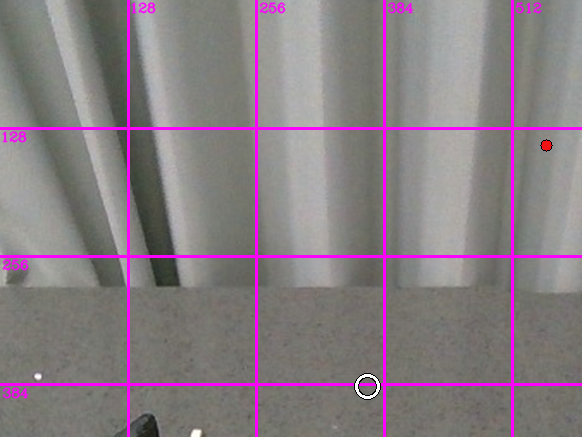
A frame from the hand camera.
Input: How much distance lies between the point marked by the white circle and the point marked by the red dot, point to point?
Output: 288 millimeters
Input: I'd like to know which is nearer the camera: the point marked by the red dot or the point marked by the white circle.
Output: the point marked by the white circle
